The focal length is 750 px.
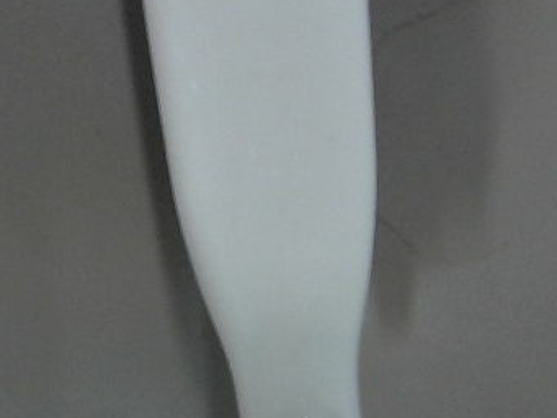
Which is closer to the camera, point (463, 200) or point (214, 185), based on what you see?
point (214, 185)

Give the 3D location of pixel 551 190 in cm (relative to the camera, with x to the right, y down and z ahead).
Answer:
(7.1, -0.5, 20.3)

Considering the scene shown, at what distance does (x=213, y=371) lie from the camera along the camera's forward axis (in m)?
0.208

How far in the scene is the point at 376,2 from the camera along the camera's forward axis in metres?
0.183

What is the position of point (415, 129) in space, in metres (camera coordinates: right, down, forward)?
(0.035, -0.020, 0.194)

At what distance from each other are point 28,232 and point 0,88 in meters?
0.037

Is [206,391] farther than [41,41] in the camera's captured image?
Yes

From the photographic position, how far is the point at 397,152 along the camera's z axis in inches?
7.68

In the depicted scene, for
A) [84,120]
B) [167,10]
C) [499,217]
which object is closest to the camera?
[167,10]

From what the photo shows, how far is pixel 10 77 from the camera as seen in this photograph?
7.02 inches

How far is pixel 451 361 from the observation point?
0.706ft

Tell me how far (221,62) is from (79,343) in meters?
0.088

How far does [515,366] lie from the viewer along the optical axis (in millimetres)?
218

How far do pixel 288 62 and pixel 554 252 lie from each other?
96 mm

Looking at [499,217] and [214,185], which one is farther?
[499,217]

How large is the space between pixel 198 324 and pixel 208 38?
3.18 inches

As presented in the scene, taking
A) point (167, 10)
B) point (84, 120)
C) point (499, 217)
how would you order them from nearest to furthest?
point (167, 10) < point (84, 120) < point (499, 217)

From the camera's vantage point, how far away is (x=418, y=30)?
186mm

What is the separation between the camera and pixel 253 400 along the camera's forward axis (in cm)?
19.3

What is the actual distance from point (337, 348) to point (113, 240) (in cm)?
6.3

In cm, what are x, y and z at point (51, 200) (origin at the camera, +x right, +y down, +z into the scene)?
(-5.8, -0.2, 18.8)

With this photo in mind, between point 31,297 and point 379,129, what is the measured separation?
100 millimetres

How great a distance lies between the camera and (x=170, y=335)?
0.203 m
